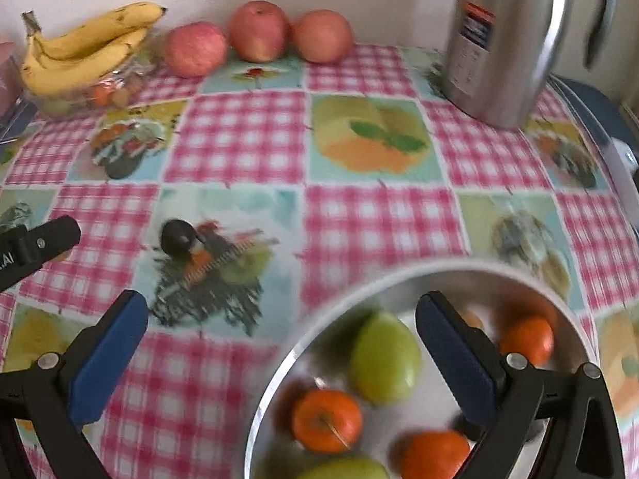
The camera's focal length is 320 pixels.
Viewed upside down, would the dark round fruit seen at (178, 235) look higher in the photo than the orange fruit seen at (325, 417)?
No

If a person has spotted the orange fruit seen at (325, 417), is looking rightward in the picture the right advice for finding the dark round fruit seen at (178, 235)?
No

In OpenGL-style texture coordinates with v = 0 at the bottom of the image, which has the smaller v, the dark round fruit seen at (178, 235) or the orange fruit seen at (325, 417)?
The orange fruit

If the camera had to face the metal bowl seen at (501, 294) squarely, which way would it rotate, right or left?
Right

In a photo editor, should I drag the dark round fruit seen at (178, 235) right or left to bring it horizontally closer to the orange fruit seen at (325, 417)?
Right

